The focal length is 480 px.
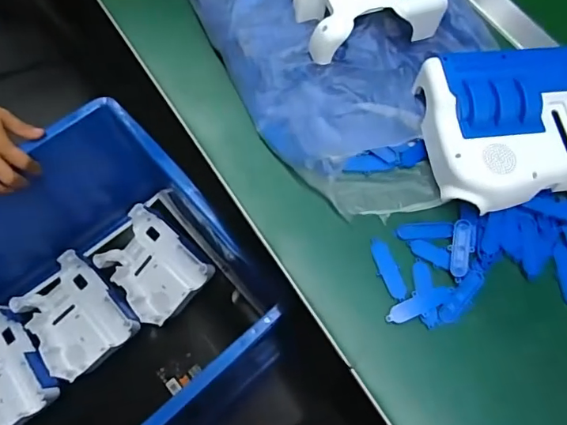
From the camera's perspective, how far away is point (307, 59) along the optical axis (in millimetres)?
458

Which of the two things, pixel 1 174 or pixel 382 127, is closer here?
pixel 382 127

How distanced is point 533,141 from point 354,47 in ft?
0.619

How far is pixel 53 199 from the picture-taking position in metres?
0.920

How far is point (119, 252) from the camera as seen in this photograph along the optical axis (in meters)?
0.942

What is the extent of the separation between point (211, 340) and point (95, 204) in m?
0.349

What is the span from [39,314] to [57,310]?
0.027 m

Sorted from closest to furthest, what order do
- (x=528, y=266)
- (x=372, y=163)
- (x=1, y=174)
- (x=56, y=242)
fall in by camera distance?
1. (x=528, y=266)
2. (x=372, y=163)
3. (x=1, y=174)
4. (x=56, y=242)

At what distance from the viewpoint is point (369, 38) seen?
465 mm

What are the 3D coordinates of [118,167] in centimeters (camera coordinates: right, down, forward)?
(-32.1, -8.9, 95.8)

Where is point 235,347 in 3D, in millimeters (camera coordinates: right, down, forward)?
(-56, 158, 566)

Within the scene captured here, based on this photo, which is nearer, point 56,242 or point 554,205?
point 554,205

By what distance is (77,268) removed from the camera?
0.909 metres

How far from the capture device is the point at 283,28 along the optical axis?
467 mm

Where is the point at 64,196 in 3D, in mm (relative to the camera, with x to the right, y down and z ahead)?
(-409, -31, 927)

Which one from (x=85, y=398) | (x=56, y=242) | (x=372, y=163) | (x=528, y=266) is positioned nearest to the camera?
(x=528, y=266)

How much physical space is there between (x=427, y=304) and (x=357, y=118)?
180mm

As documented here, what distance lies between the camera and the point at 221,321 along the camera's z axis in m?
0.890

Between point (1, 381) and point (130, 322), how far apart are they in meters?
0.235

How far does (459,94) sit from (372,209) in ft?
0.411

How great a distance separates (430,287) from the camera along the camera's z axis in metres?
0.402

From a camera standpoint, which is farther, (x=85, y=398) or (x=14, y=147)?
(x=85, y=398)

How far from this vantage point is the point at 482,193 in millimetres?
397
